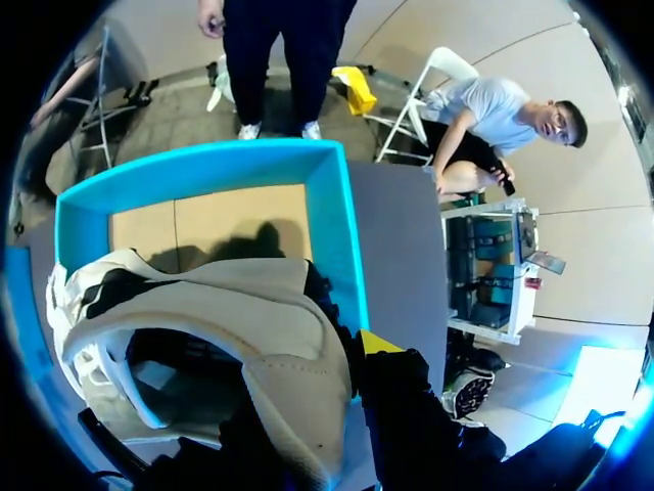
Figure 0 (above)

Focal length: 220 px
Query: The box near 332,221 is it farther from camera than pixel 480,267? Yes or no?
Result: No.
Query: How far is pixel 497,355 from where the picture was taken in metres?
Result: 1.060
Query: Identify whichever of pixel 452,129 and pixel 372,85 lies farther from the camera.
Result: pixel 372,85
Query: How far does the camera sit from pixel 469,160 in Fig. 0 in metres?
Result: 0.824
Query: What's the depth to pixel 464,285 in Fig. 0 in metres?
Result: 1.237
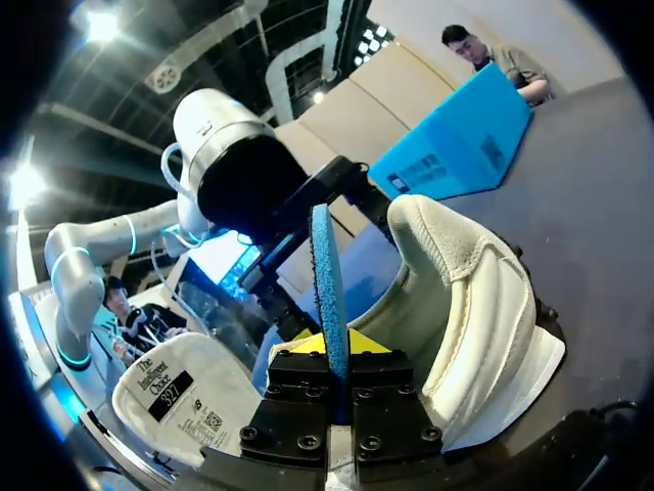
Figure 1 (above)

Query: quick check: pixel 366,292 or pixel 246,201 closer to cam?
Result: pixel 246,201
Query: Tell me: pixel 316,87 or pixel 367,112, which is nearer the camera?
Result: pixel 367,112
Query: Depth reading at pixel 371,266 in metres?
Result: 0.446
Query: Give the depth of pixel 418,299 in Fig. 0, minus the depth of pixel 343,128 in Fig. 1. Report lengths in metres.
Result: -1.634
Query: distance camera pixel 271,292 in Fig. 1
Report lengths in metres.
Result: 0.154
